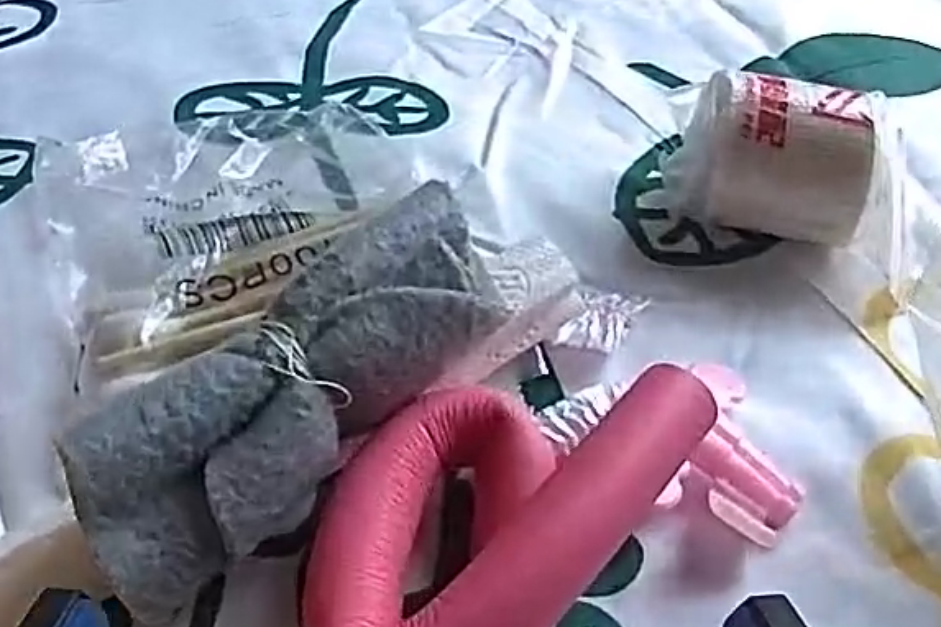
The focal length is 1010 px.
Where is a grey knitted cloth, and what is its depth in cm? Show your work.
Position in the image: (202, 463)
Edge pixels: (88, 540), (483, 274)
Span in pixels = sqrt((483 - 88)^2 + (540 - 274)^2) = 476 px
Physical span: about 7.6 cm
Depth = focal length * physical span / span in pixels = 1010 * 7.6 / 476 = 16.1 cm
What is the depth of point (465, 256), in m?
0.172
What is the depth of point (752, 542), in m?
0.173
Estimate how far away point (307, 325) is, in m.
0.157
